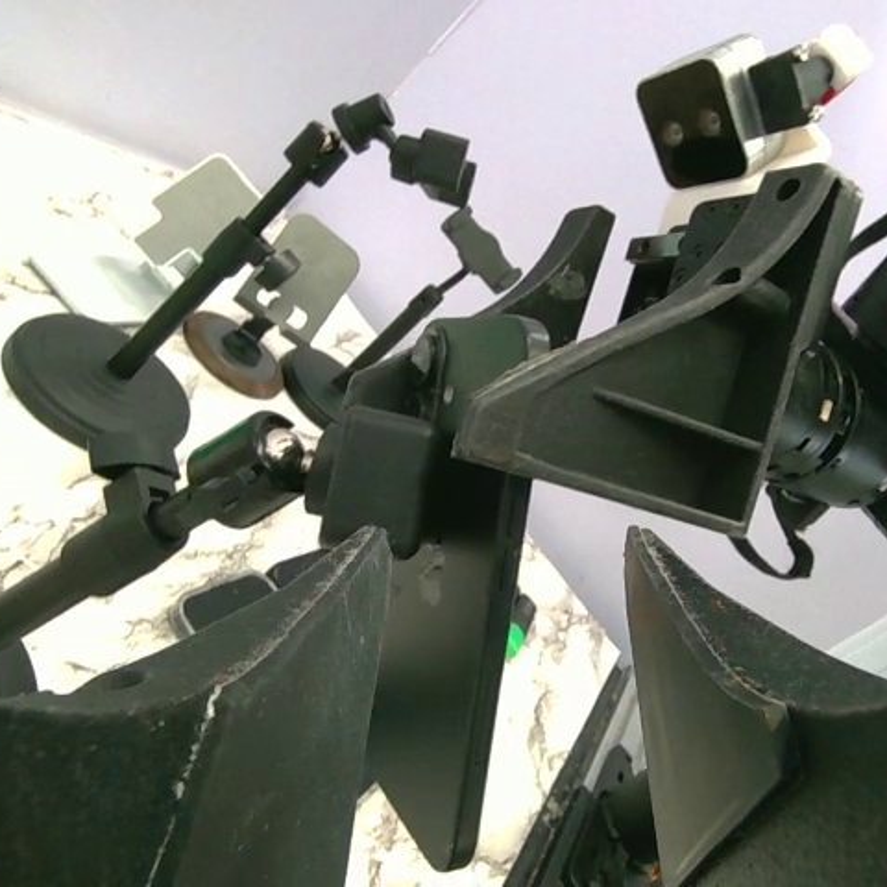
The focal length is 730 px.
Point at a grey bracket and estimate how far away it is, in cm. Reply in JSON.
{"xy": [309, 294], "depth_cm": 59.3}
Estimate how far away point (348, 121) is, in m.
0.397
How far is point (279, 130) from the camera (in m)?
0.836
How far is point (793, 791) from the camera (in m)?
0.054
